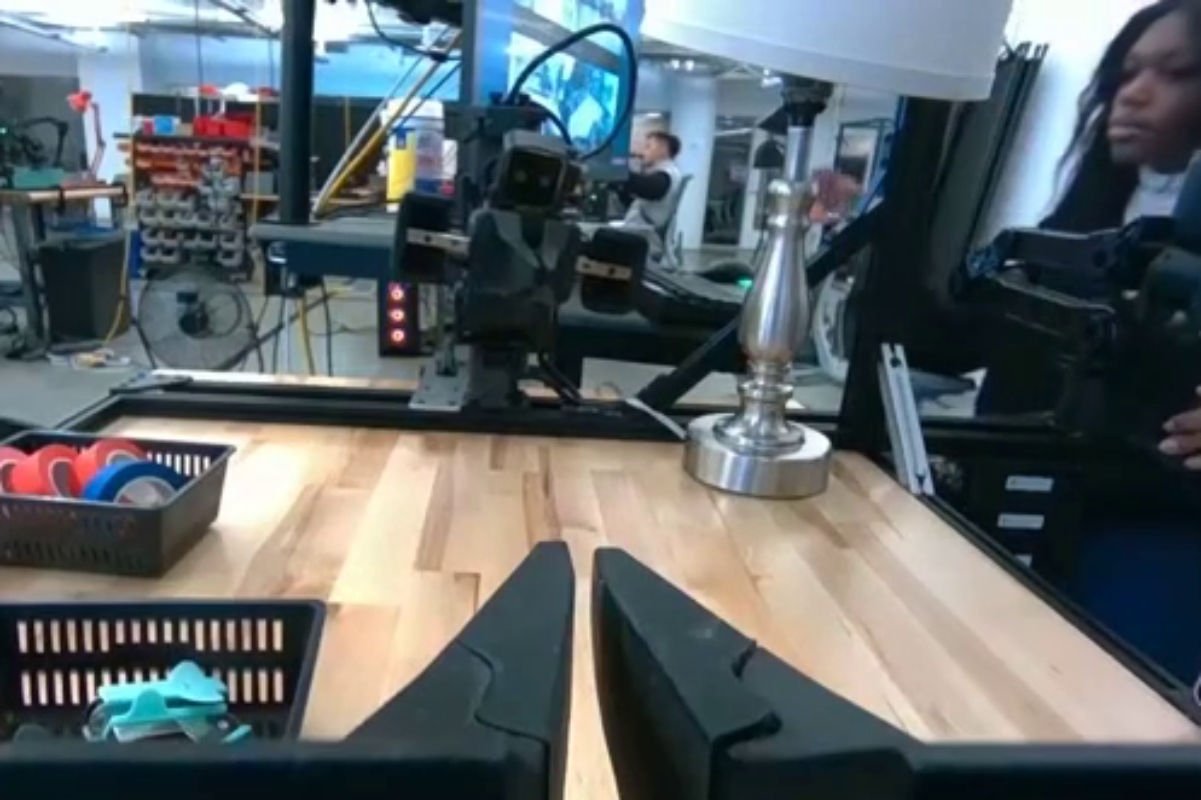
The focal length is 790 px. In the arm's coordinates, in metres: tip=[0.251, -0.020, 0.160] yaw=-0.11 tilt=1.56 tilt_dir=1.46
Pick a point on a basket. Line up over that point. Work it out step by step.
Basket: pixel (10, 668)
Where the gripper would land: below the picture
Error right in the picture ≈ -0.196 m
Error up in the picture ≈ 0.150 m
Picture right, in the arm's axes = (cos(yaw), sin(yaw)) = (cos(-0.11), sin(-0.11)) = (0.994, -0.110)
Picture up, in the arm's axes = (-sin(yaw), cos(yaw)) = (0.110, 0.994)
Move = error right × picture right + error up × picture up = -0.196 × (0.994, -0.110) + 0.150 × (0.110, 0.994) = (-0.178, 0.171) m
Target = tip + move = (0.251, -0.020) + (-0.178, 0.171) = (0.073, 0.151) m
Length of the move = √((-0.178)² + 0.171²) = 0.247 m
Already lined up (within 0.02 m)? 0.247 ≥ 0.02, so no
